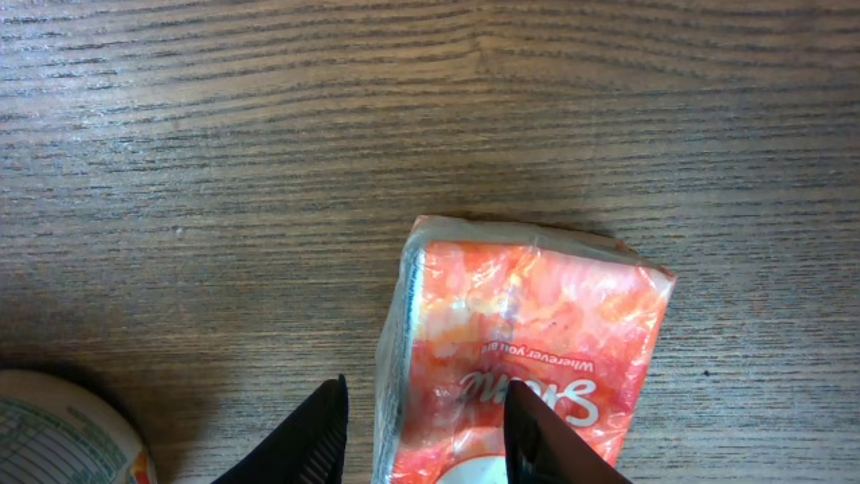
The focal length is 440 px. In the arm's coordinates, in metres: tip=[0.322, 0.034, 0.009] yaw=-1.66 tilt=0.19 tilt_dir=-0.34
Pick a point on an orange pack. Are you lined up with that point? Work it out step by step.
Orange pack: pixel (539, 323)
Where the gripper would land: (424, 401)
Gap right in the picture ≈ 0.022 m
Gap up in the picture ≈ 0.019 m
Picture right, in the arm's axes = (cos(yaw), sin(yaw)) = (cos(-1.66), sin(-1.66)) = (-0.089, -0.996)
Picture up, in the arm's axes = (-sin(yaw), cos(yaw)) = (0.996, -0.089)
Move = gap right × picture right + gap up × picture up = 0.022 × (-0.089, -0.996) + 0.019 × (0.996, -0.089) = (0.017, -0.024) m
New position = tip + move = (0.322, 0.034) + (0.017, -0.024) = (0.339, 0.010) m
Distance to move = √(0.017² + (-0.024)²) = 0.029 m
Lined up (within 0.02 m)? 0.029 ≥ 0.02, so no
